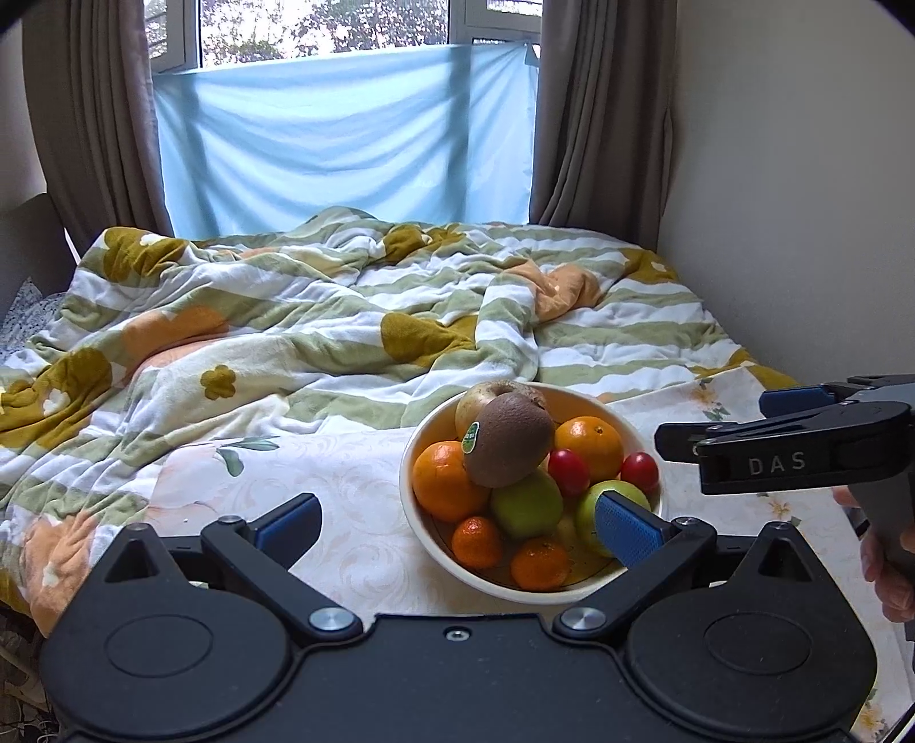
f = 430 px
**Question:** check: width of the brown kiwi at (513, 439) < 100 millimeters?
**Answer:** Yes.

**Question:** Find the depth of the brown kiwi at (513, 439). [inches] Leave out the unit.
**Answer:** 9.9

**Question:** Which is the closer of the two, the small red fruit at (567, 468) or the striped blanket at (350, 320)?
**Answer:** small red fruit

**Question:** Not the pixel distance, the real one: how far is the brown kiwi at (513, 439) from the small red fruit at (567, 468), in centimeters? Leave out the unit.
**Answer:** 5.0

